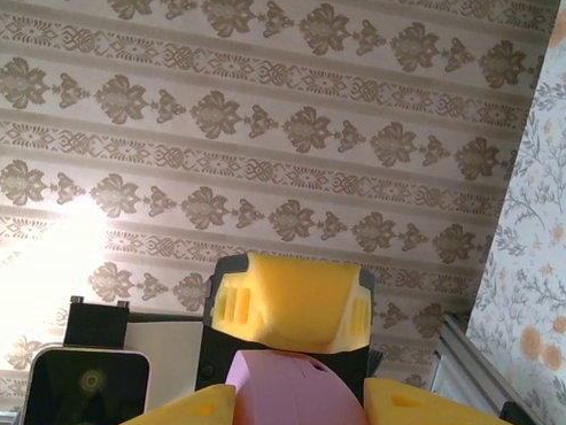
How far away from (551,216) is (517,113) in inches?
8.77

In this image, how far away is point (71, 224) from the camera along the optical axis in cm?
68.8

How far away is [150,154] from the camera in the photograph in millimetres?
670

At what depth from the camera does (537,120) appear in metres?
0.588

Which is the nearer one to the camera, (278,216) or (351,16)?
(351,16)

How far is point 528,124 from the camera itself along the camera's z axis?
1.989 ft

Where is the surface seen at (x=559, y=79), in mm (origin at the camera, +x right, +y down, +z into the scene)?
(347, -166, 556)

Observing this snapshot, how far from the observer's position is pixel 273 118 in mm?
669

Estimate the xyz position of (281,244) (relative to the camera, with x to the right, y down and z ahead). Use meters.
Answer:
(-0.002, 0.051, 0.716)

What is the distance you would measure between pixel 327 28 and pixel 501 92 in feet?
0.920

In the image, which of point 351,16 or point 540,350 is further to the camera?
point 351,16

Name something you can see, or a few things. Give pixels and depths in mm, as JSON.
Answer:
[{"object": "wallpapered wall", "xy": [269, 94], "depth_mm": 660}, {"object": "case", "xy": [297, 410], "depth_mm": 73}]

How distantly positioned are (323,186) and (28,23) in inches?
18.33

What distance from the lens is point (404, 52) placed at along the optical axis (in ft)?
2.152

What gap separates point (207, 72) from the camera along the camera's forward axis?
648mm

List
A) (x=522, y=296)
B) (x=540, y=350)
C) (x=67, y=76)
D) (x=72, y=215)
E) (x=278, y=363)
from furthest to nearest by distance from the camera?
(x=72, y=215) > (x=67, y=76) > (x=522, y=296) > (x=540, y=350) > (x=278, y=363)

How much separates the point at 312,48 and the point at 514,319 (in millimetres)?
462

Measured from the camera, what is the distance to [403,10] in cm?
64.3
